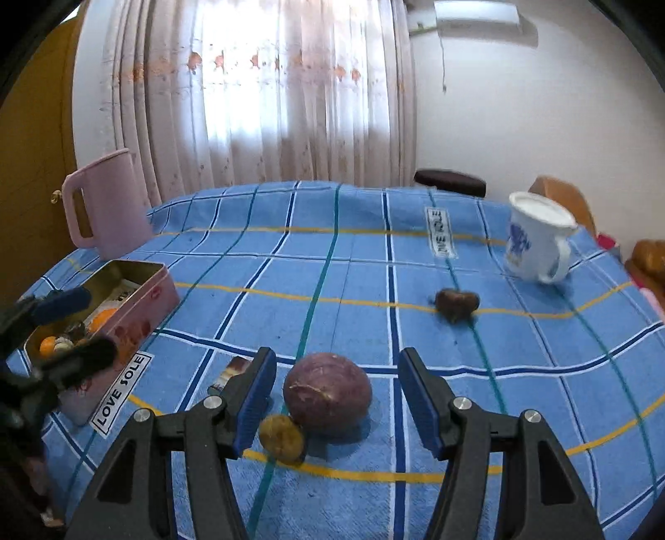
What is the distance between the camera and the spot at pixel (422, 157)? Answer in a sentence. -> It's roughly 218.6 cm from the lens.
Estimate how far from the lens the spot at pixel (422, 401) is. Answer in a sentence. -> Its depth is about 8.0 cm.
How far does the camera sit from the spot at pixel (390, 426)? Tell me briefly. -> About 14.0 cm.
